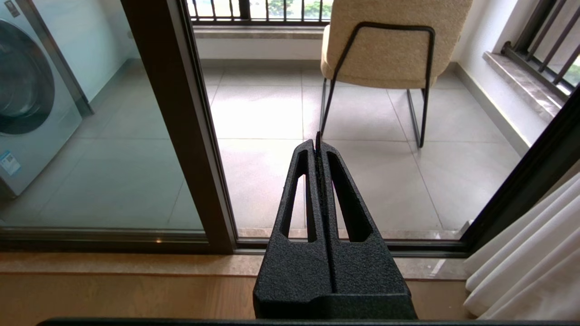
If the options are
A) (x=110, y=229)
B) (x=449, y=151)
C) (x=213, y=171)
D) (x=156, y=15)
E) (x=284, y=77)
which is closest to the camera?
(x=156, y=15)

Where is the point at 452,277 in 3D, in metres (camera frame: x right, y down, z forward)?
(0.594, 0.397, 1.070)

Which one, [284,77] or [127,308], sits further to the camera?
[284,77]

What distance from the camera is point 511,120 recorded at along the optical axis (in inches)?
65.25

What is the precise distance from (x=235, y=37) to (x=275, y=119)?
760 millimetres

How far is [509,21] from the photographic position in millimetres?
1686

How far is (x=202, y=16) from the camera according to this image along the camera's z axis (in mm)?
2101

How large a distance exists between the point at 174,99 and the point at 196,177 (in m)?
0.26

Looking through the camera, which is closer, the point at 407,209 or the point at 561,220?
the point at 561,220

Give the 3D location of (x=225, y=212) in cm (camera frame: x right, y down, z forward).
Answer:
(-22.0, 15.0, 101.9)

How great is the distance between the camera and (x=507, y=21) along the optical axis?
1695 millimetres

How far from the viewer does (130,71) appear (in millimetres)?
663

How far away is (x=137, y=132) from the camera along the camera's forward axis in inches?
31.89

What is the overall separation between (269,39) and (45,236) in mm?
1752

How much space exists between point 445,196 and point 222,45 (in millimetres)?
1781

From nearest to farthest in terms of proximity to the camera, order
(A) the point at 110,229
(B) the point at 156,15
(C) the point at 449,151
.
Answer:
(B) the point at 156,15, (A) the point at 110,229, (C) the point at 449,151

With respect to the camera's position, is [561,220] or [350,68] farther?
[350,68]

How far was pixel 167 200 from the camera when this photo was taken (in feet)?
3.31

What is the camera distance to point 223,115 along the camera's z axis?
186.9 cm

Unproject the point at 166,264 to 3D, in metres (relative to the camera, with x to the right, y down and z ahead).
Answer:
(-0.470, 0.363, 1.120)

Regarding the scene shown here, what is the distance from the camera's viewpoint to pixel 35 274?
111.5cm

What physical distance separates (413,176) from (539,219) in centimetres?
80.1

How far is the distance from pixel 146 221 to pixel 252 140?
0.77m
